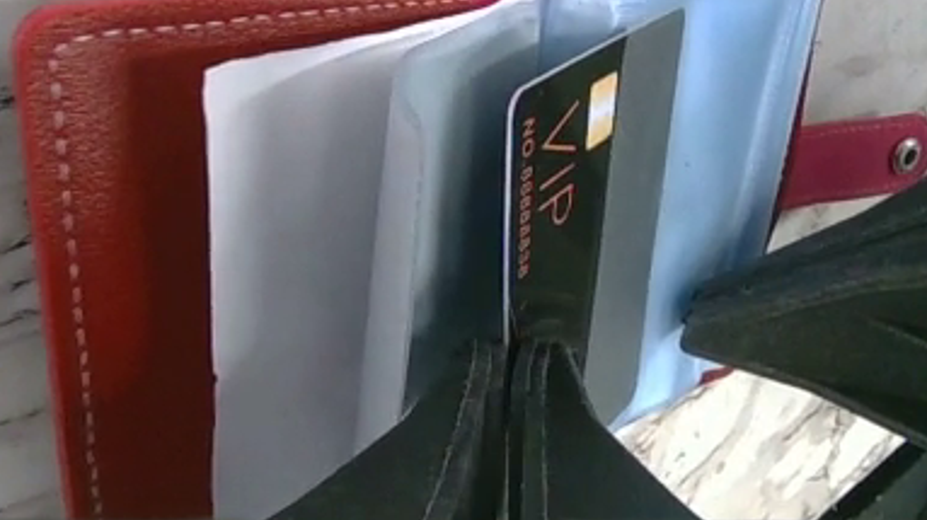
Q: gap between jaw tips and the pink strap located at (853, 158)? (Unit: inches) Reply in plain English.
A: Straight-line range from the fingertips to the pink strap located at (853, 158): 4.7 inches.
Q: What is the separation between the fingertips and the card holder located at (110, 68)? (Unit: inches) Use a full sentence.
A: The Euclidean distance from the gripper fingertips to the card holder located at (110, 68) is 2.9 inches.
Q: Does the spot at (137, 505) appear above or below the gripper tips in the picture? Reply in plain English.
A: In the picture, the spot at (137, 505) is below the gripper tips.
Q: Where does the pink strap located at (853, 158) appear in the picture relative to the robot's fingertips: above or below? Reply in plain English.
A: The pink strap located at (853, 158) appears above the robot's fingertips in the picture.
